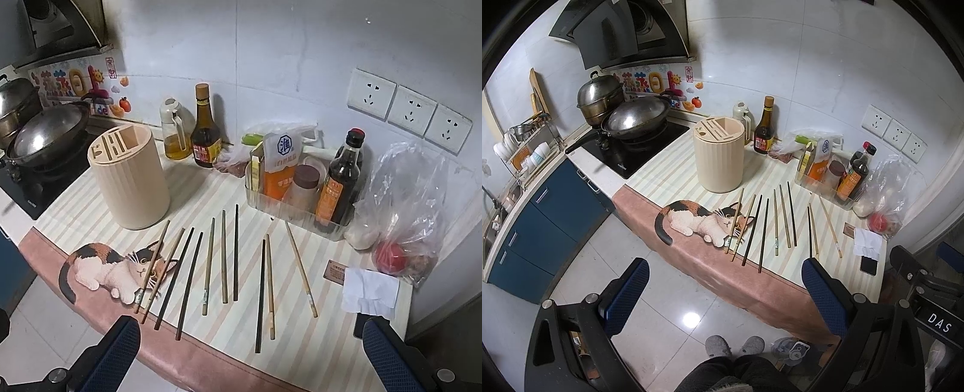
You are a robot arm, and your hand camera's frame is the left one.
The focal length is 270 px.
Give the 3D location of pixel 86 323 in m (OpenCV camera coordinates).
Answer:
(-0.844, 0.646, 1.143)

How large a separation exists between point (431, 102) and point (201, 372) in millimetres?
685

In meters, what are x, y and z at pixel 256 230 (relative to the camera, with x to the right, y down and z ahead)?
(0.036, 0.080, 0.612)

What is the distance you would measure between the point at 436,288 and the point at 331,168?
42.0 cm

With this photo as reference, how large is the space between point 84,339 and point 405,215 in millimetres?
1488

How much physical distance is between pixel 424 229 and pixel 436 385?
1.745ft

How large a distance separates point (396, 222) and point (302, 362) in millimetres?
341

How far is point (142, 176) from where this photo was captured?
1.731 feet

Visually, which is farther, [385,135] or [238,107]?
[238,107]

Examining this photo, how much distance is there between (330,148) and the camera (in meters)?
0.629

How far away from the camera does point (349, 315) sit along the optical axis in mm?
463

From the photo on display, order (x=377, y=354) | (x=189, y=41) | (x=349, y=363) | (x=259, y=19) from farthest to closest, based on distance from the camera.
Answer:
(x=189, y=41) > (x=259, y=19) > (x=349, y=363) > (x=377, y=354)

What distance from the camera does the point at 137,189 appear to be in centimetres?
53.6

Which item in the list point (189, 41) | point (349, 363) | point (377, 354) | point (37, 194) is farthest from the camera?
point (37, 194)

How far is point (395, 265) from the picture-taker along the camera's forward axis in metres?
0.484

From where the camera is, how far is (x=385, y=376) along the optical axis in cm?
7.7

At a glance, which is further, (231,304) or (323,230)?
(323,230)

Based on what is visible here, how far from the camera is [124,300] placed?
19.03 inches

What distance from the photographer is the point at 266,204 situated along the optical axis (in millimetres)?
632

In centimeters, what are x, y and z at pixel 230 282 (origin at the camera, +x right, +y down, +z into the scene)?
(-2.3, 17.4, 51.9)

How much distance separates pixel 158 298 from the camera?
0.490 m

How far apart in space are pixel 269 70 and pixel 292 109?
108 mm
